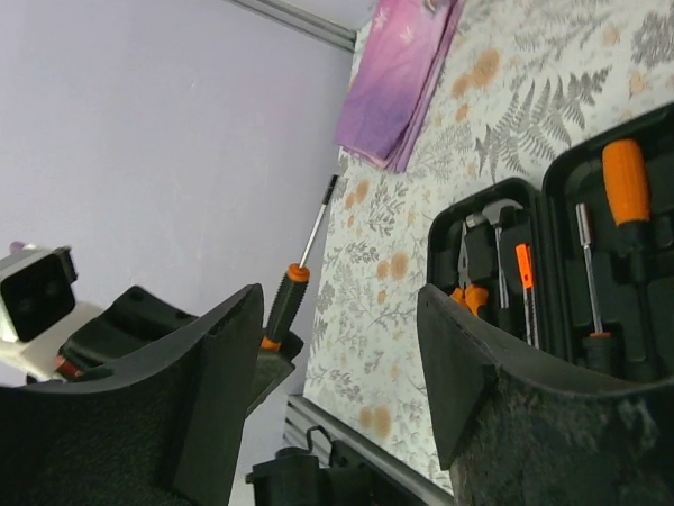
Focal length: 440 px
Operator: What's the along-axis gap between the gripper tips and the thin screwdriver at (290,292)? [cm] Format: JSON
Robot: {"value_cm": 3.3}
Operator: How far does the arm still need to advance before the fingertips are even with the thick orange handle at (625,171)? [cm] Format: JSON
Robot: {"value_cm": 15.6}
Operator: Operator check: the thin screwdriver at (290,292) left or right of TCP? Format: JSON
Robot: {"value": "left"}
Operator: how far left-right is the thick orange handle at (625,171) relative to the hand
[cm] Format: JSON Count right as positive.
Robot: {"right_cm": 20.2}
